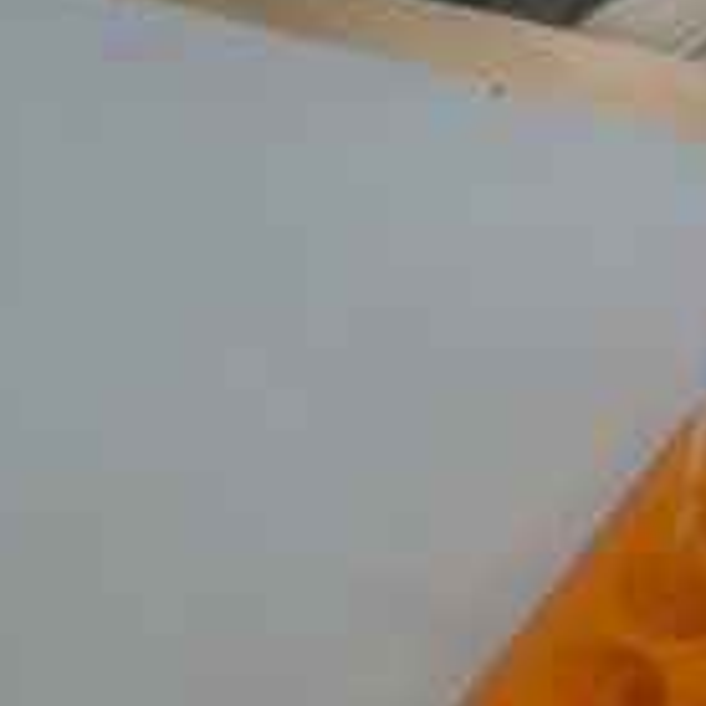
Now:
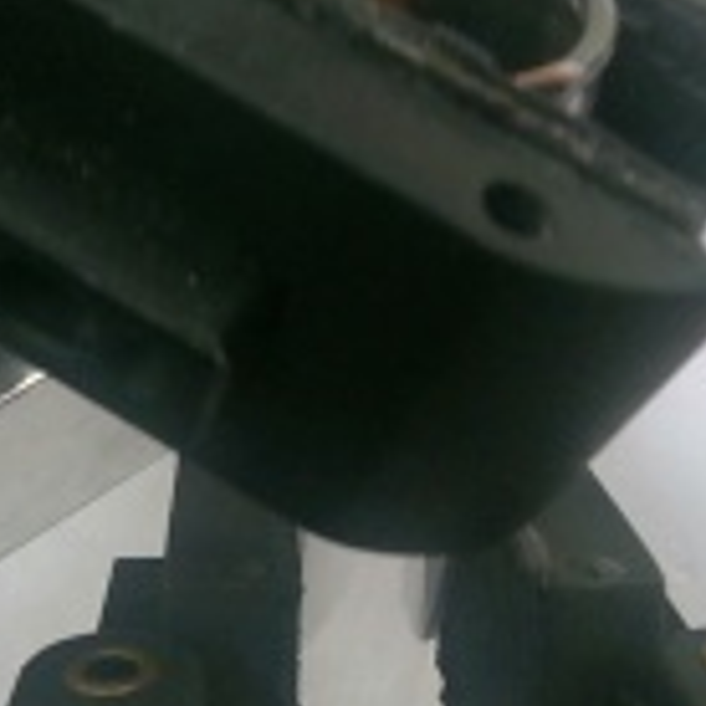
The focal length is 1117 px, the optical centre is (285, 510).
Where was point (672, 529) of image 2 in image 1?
out of view
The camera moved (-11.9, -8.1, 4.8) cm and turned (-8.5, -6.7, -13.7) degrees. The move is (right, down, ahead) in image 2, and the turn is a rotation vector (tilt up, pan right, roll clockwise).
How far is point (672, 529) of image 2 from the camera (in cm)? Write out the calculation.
In image 1: out of view, so can't triangulate
Depth ≈ 25.3 cm
